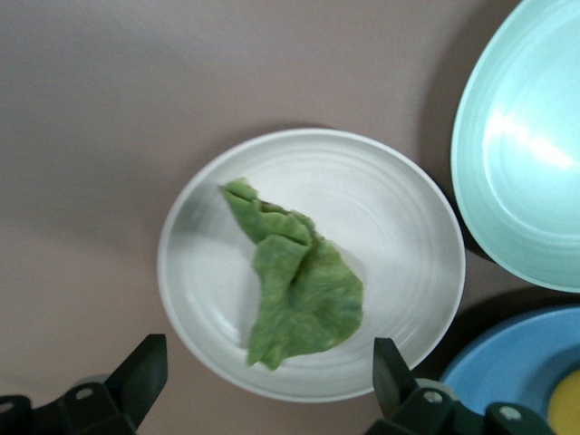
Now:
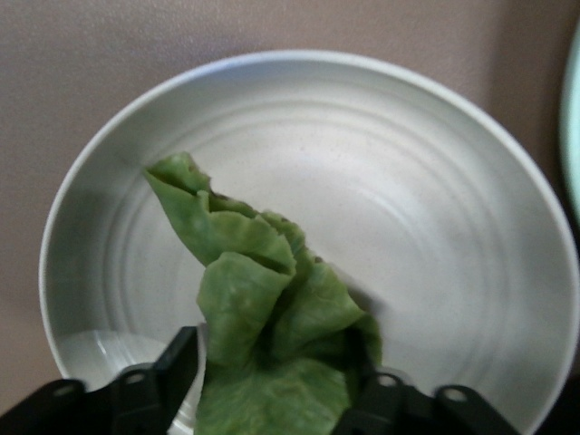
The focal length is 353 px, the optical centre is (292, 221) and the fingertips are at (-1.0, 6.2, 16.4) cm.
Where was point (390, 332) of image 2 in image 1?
[366, 280]
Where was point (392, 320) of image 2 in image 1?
[368, 273]
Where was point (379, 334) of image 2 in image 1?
[360, 282]
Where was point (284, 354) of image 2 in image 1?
[303, 295]
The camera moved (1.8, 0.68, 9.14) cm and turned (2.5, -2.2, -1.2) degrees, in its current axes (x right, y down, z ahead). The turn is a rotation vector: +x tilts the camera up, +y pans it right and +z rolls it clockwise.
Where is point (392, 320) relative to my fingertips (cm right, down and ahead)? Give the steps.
Same point in image 1: (368, 273)
Lens distortion: small
Without the rotation = (368, 273) rotated by (-2.5, 2.2, 1.2) degrees = (382, 291)
Shift in y = 291 - 320 = -29 px
Pixels from centre = 291 - 221 = 70 px
Depth = (focal length * move down - pixels from centre * move ahead) / shift = (353 * 0.68 - 70 * 9.14) / (-29) = (240.04 - 639.8) / (-29) = -399.76 / (-29) = 13.8 cm
Right of the camera = (x - centre x) * depth / focal length = (392 - 292) * 13.8 / 353 = 3.9 cm
Down from the camera = (y - centre y) * depth / focal length = (320 - 221) * 13.8 / 353 = 3.9 cm
From the fingertips = (right, down, depth) - fingertips = (3.9, 3.9, 13.8) - (-1.0, 6.2, 16.4) = (4.9, -2.3, -2.6) cm
If I closed now, would that point be between the fingertips? no
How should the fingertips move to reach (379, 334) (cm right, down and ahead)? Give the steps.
Same point in image 1: (360, 282)
Lens distortion: small
Without the rotation = (360, 282) rotated by (-2.5, 2.2, 1.2) degrees = (373, 300)
Shift in y = 300 - 334 = -34 px
Pixels from centre = 300 - 221 = 79 px
Depth = (focal length * move down - pixels from centre * move ahead) / shift = (353 * 0.68 - 79 * 9.14) / (-34) = (240.04 - 722.06) / (-34) = -482.02 / (-34) = 14.2 cm
Right of the camera = (x - centre x) * depth / focal length = (379 - 292) * 14.2 / 353 = 3.5 cm
Down from the camera = (y - centre y) * depth / focal length = (334 - 221) * 14.2 / 353 = 4.5 cm
From the fingertips = (right, down, depth) - fingertips = (3.5, 4.5, 14.2) - (-1.0, 6.2, 16.4) = (4.5, -1.7, -2.2) cm
If I closed now, would that point be between the fingertips? maybe
